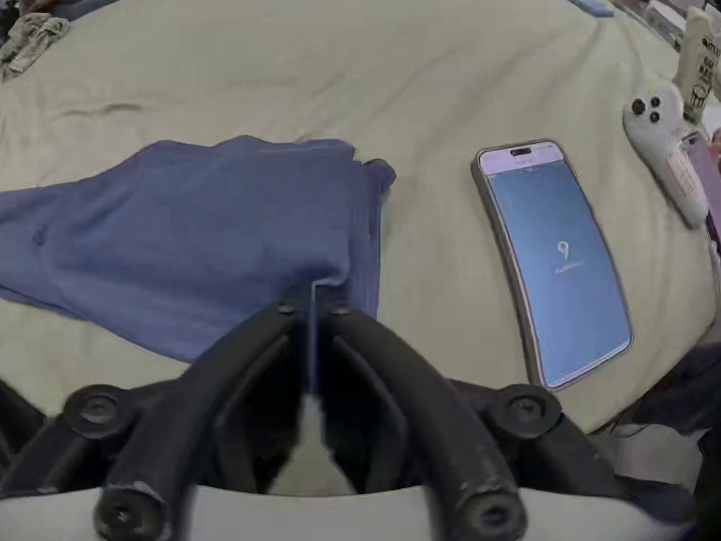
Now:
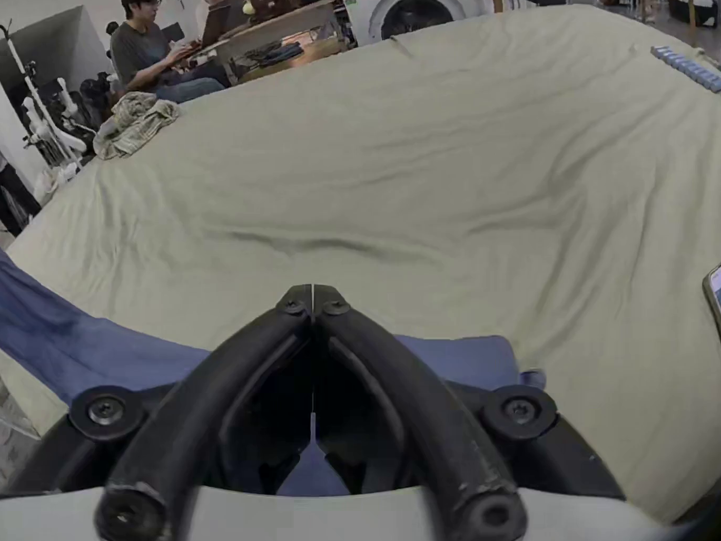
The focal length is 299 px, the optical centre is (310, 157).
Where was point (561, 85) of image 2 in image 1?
out of view
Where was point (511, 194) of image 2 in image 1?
[271, 59]
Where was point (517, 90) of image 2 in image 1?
out of view
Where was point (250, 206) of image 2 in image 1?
[86, 91]
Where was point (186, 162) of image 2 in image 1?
[59, 68]
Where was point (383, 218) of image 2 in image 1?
[164, 84]
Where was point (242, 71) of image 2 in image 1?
out of view
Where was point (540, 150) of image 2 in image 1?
[323, 27]
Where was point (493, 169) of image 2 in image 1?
[269, 42]
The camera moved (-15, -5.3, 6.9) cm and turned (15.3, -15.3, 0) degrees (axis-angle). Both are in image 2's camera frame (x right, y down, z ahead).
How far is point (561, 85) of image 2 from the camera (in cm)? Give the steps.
In image 1: out of view, so can't triangulate
Depth by eye ≈ 34.5 cm
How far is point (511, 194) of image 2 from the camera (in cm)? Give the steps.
In image 1: (271, 59)
Lens distortion: too large to triangulate
Depth by eye ≈ 24.5 cm
